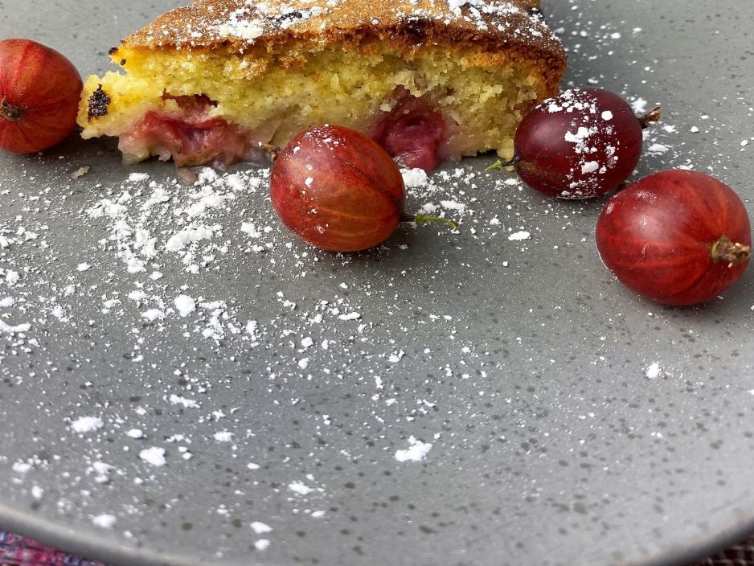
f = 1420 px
measured depth of the slice of cake: 10.5in
